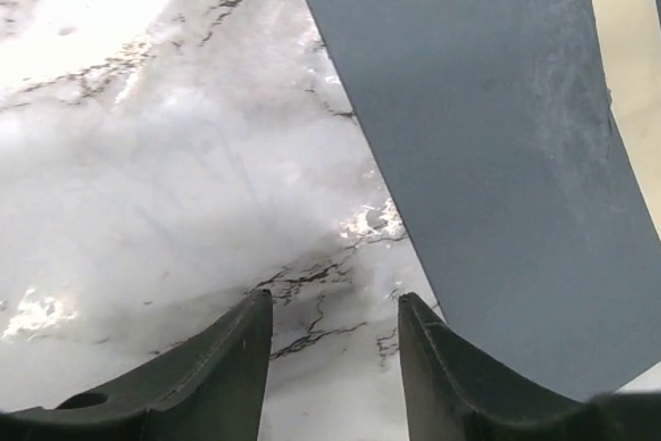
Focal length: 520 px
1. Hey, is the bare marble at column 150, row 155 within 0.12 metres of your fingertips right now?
Yes.
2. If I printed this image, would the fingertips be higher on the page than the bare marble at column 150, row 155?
No.
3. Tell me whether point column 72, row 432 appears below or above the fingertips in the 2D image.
Below.
